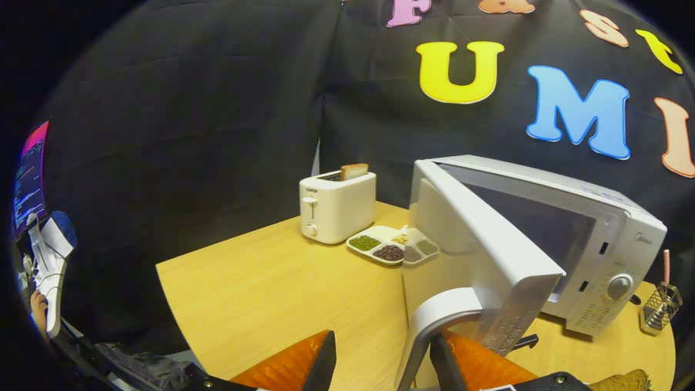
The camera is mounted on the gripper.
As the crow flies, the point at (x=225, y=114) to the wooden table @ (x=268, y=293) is 79.2 centimeters.
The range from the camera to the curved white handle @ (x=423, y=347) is 11.5 centimeters.
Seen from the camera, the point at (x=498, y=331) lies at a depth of 9.3 centimeters.
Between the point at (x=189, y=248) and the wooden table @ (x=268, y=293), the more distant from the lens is the point at (x=189, y=248).
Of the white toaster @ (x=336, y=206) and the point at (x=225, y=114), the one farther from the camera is the point at (x=225, y=114).
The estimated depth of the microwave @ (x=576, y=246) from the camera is 25.4 centimeters.
